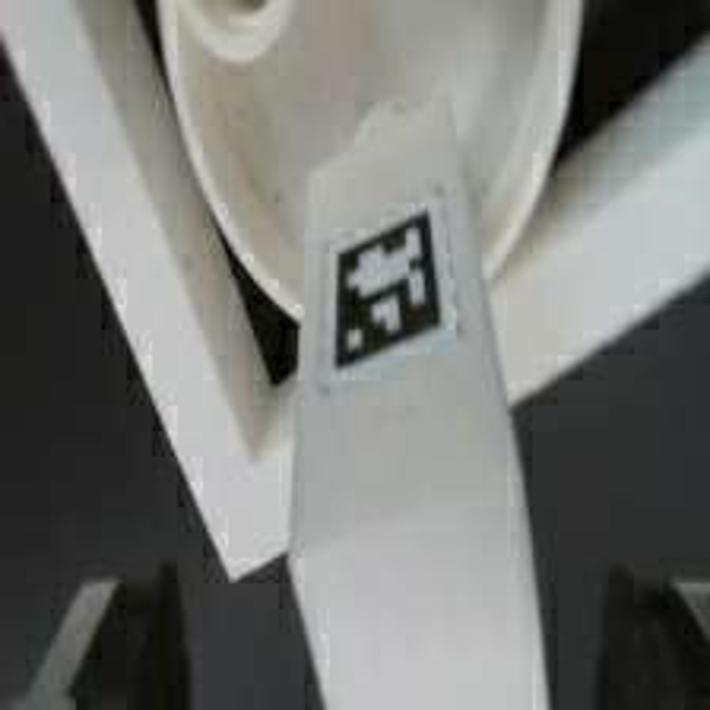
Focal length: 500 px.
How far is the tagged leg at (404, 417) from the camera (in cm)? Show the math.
Actual span ≈ 3.6 cm
Opposite edges: (299, 430), (510, 405)
Span in the image = √((510 − 299)² + (430 − 405)²) = 212 px
Depth = focal length × actual span ÷ span in the image = 500 × 3.6 ÷ 212 = 8.5 cm
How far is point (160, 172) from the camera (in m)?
0.143
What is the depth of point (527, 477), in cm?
18.1
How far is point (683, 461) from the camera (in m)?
0.176
